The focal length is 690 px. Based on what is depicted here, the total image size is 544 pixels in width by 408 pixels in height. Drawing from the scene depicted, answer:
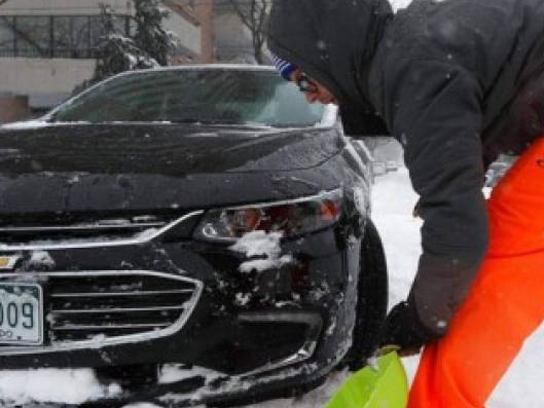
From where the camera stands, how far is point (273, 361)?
1893 millimetres

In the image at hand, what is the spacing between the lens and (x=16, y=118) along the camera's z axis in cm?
2526

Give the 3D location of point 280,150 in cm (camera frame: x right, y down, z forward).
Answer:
(3, -17, 221)

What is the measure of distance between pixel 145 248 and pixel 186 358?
317mm

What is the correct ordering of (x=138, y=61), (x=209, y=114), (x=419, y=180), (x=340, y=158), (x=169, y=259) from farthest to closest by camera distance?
(x=138, y=61)
(x=209, y=114)
(x=340, y=158)
(x=169, y=259)
(x=419, y=180)

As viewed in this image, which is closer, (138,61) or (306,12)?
(306,12)

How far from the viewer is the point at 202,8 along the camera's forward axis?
1239 inches

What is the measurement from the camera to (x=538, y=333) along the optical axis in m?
3.32

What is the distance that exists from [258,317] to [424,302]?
0.51 m

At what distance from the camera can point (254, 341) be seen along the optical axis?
186 cm

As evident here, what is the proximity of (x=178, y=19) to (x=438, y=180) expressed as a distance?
2733cm

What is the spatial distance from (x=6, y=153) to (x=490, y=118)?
4.89 ft

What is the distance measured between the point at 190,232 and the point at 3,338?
1.90ft

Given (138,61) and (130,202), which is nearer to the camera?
(130,202)

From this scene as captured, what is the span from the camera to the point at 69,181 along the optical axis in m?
1.90

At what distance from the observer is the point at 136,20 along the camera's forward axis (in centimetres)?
2242

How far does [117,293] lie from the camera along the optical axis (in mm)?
1790

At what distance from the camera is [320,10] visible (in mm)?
1538

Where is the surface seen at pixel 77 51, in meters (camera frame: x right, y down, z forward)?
(-6.80, -5.32, 23.95)

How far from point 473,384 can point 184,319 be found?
74 centimetres

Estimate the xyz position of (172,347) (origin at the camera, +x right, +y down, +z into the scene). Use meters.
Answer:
(-0.27, 0.38, 1.81)

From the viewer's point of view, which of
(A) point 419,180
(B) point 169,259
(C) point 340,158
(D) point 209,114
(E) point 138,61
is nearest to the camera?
(A) point 419,180

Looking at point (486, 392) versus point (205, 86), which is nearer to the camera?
point (486, 392)
